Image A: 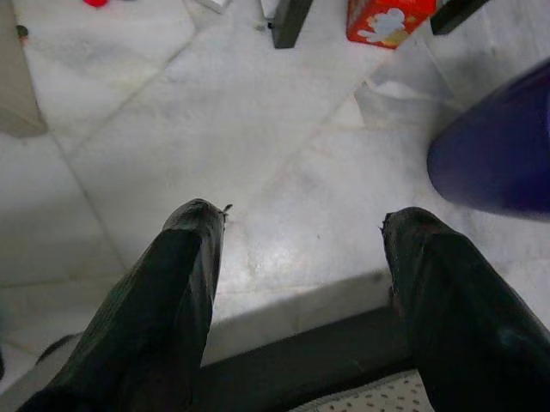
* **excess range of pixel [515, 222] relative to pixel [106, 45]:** 209 millimetres
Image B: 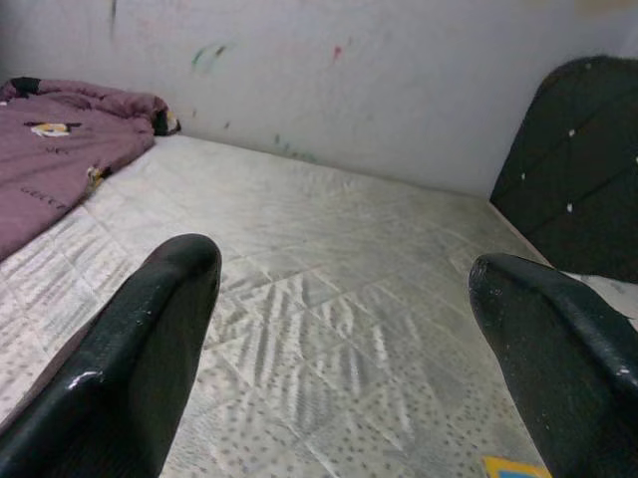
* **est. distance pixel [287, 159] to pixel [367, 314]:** 852 millimetres
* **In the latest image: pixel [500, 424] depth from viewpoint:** 615 millimetres
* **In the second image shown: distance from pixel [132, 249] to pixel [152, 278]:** 797 millimetres
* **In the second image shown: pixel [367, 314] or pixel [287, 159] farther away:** pixel [287, 159]
